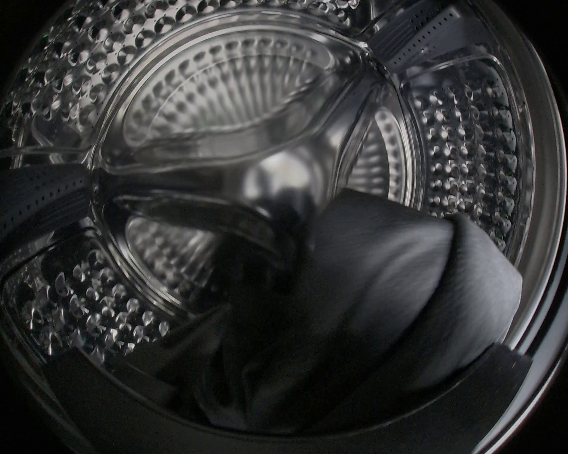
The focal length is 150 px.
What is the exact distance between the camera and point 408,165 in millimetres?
217

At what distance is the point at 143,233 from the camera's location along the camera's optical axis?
148mm

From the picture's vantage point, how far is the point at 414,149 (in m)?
0.197

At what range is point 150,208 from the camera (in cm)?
14.3

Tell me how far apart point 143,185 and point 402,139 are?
0.385 metres

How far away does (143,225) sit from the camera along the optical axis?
0.148 m

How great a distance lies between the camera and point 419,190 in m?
0.210

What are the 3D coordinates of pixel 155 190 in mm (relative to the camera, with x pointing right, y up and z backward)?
(-140, 40, -137)

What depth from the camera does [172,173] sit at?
0.133 meters

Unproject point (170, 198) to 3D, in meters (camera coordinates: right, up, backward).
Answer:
(-0.120, 0.030, -0.139)

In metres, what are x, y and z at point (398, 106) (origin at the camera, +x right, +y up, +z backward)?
(0.183, 0.193, -0.168)

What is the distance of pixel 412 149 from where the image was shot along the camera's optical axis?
0.201 metres

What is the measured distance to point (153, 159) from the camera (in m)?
0.127
